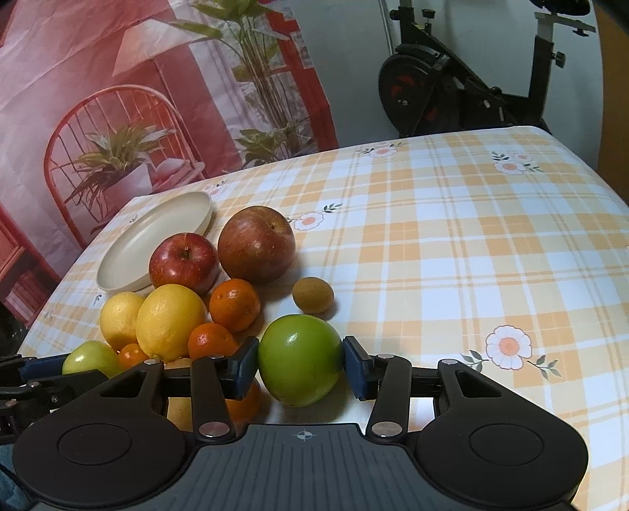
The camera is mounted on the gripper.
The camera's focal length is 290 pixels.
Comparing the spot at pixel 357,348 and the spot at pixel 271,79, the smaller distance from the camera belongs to the spot at pixel 357,348.
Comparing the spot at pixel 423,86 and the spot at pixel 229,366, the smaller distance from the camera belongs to the spot at pixel 229,366.
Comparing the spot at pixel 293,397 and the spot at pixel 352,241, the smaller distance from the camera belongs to the spot at pixel 293,397.
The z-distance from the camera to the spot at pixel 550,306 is 5.5 in.
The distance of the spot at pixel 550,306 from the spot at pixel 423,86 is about 46.6 in.
